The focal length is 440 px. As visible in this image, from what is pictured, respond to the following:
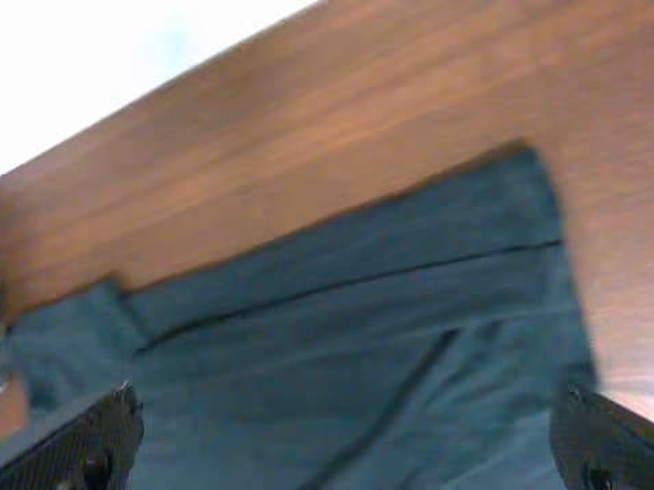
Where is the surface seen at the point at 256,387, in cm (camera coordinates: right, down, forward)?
(-7.4, 15.2, 47.4)

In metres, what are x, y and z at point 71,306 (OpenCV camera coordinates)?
(-0.333, 0.081, 0.590)

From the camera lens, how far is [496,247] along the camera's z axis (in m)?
0.373

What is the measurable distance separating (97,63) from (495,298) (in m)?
0.452

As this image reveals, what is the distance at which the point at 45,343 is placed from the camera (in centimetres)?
61.4

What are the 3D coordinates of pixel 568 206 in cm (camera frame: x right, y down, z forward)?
(19.7, -3.2, 35.0)

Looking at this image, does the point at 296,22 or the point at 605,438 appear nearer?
the point at 605,438

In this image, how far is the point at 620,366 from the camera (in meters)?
0.334

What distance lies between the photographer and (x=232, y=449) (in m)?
0.487

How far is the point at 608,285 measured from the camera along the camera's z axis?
33.8 cm

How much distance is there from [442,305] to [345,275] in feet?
0.319

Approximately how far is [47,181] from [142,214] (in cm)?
18.4

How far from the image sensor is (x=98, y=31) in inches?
16.24

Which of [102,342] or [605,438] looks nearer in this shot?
[605,438]

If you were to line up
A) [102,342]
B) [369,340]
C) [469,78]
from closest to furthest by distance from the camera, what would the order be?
[469,78] < [369,340] < [102,342]

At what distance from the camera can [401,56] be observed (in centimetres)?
41.0

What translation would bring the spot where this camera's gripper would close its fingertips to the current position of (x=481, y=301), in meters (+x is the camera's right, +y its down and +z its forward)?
(0.131, 0.015, 0.284)

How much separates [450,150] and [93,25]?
1.116ft

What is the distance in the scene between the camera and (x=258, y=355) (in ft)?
1.555

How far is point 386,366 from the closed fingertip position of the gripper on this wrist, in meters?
0.333

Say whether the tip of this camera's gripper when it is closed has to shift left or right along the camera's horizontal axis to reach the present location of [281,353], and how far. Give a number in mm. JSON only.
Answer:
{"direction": "left", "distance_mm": 51}

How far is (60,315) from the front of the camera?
0.599 metres

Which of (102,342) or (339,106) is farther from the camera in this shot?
(102,342)

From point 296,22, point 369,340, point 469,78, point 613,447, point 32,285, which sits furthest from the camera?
point 32,285

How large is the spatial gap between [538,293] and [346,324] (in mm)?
176

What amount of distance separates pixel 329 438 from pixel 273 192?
256 mm

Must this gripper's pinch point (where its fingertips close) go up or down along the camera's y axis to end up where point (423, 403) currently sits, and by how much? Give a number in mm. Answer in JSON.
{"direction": "down", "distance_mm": 110}
